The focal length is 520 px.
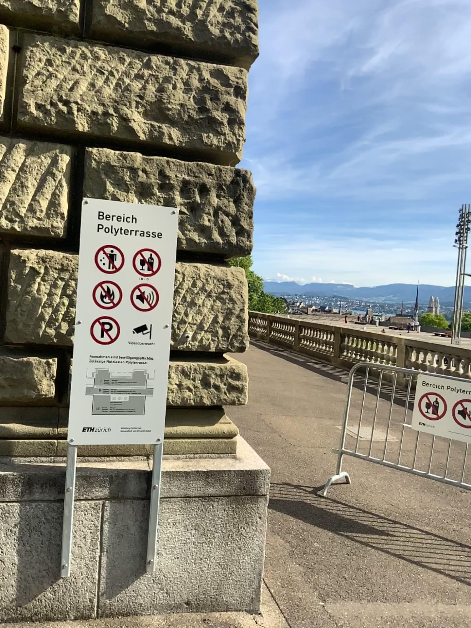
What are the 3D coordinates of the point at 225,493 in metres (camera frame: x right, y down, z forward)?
(-0.04, 0.91, 2.57)

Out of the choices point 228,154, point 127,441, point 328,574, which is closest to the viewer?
point 127,441

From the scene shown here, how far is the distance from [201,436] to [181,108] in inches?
65.3

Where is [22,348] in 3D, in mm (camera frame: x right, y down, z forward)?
(-1011, 196, 2492)

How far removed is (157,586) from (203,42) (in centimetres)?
267

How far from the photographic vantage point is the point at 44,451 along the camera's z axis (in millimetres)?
2461

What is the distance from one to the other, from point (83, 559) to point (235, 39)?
2621 millimetres

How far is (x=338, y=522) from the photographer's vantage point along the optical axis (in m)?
3.79

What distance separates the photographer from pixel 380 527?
3773mm

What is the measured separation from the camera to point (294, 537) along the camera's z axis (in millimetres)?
3469

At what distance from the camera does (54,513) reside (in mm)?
2398

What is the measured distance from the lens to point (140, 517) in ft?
8.16

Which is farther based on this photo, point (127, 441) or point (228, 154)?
point (228, 154)

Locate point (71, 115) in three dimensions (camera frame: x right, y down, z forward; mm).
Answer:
(-771, -905, 2469)

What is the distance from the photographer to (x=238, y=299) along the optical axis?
2.81 metres

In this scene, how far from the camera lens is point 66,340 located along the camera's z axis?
2553mm

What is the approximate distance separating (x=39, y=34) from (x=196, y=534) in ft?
8.23

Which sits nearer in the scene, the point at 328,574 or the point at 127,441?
the point at 127,441

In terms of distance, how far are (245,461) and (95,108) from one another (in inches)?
74.0

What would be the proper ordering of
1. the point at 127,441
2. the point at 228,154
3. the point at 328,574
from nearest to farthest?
the point at 127,441
the point at 228,154
the point at 328,574

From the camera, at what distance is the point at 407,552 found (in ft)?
11.3

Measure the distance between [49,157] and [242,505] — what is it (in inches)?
75.9
